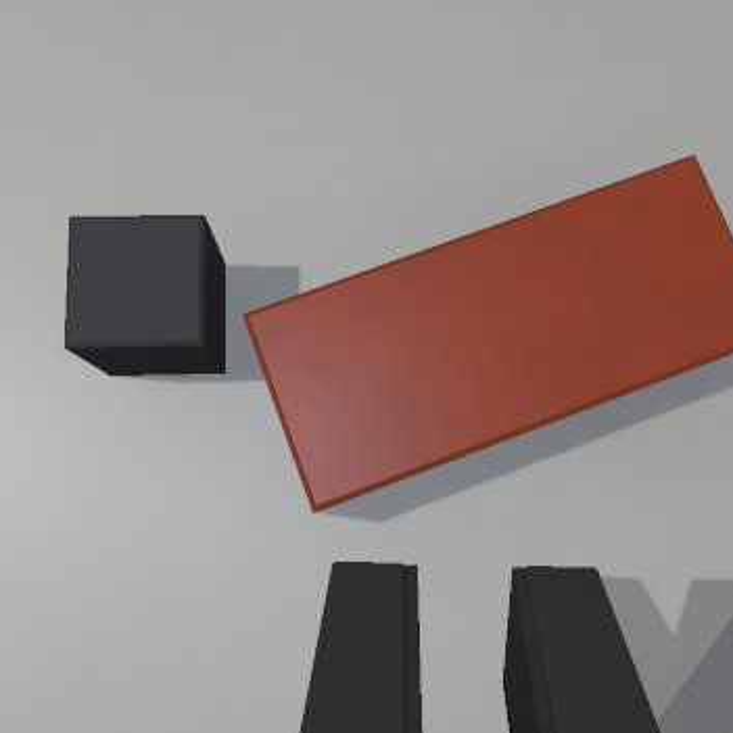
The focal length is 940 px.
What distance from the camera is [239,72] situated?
0.910ft

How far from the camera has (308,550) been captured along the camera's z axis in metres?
0.26

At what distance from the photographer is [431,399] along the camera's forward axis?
0.23 metres

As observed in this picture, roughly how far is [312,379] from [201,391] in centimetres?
5.1

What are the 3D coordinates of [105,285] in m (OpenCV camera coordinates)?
(-0.061, -0.019, 0.217)

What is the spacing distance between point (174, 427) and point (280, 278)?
0.168 feet

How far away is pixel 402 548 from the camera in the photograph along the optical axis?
0.26m

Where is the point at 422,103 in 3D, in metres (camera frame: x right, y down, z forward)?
(0.017, -0.079, 0.278)

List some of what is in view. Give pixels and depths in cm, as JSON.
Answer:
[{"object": "block", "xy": [504, 330], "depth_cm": 22.8}]

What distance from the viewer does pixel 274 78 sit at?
10.92 inches

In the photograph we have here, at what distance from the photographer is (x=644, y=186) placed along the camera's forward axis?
235 millimetres

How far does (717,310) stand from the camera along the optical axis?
0.23 m

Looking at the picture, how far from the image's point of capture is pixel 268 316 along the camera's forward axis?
0.743ft
